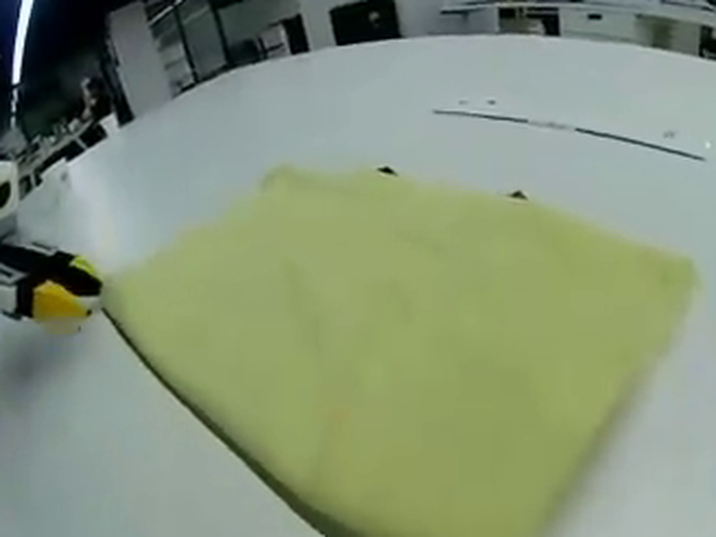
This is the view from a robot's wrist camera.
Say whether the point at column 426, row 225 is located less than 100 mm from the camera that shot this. no
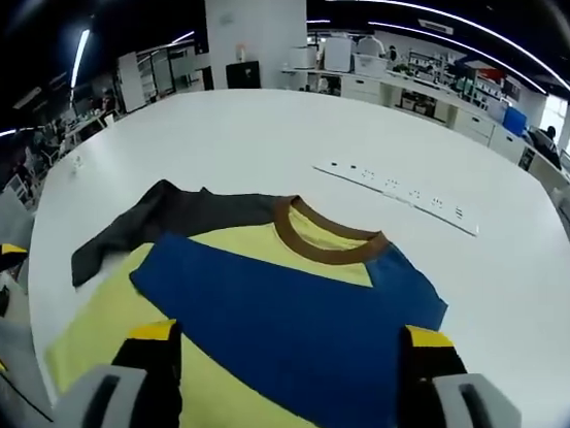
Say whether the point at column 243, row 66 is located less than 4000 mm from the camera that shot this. yes
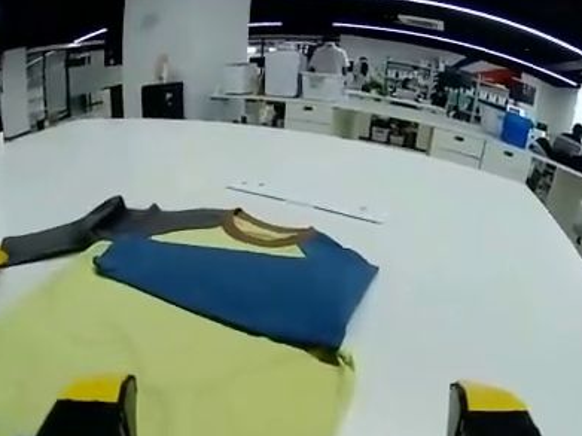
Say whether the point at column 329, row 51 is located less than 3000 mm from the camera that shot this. no
